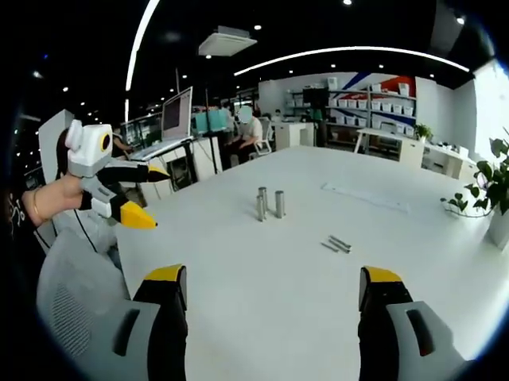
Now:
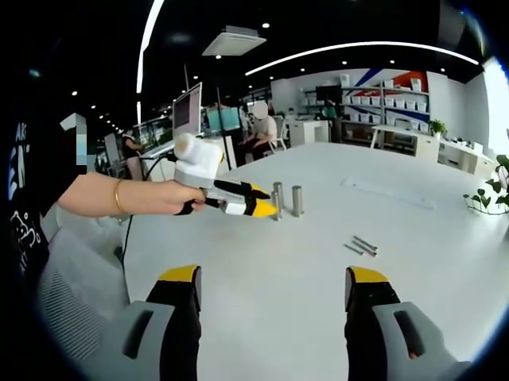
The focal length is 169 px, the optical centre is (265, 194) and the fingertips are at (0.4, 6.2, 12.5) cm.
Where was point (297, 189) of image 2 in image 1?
[280, 193]
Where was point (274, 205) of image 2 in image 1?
[259, 207]
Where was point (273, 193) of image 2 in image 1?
[258, 197]
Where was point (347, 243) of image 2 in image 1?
[324, 241]
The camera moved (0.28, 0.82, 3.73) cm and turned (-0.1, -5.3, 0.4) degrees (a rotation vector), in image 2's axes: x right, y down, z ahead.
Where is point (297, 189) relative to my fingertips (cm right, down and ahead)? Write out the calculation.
Match in image 1: (280, 193)
Lens distortion: small
Without the rotation = (280, 193) rotated by (0.1, 5.3, -0.4) degrees = (296, 193)
Parallax in y = 193 - 189 = 4 px, too small to triangulate
Depth by eye ≈ 32.6 cm
Right of the camera ≈ 6.4 cm
Down from the camera ≈ -0.9 cm
Offset = (right, down, depth) - fingertips = (6.4, -0.9, 32.6) - (0.4, 6.2, 12.5) = (6.0, -7.1, 20.1) cm
Between the fingers? no
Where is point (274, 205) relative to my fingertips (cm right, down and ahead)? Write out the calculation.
Match in image 1: (259, 207)
Lens distortion: small
Without the rotation = (259, 207) rotated by (0.1, 5.3, -0.4) degrees = (275, 207)
Parallax in y = 207 - 205 = 2 px, too small to triangulate
Depth by eye ≈ 37.5 cm
Right of the camera = (x - centre x) · depth / focal length = (274 - 265) · 37.5 / 169 = 2.0 cm
Down from the camera = (y - centre y) · depth / focal length = (205 - 194) · 37.5 / 169 = 2.4 cm
Offset = (right, down, depth) - fingertips = (2.0, 2.4, 37.5) - (0.4, 6.2, 12.5) = (1.6, -3.8, 25.0) cm
Between the fingers? no
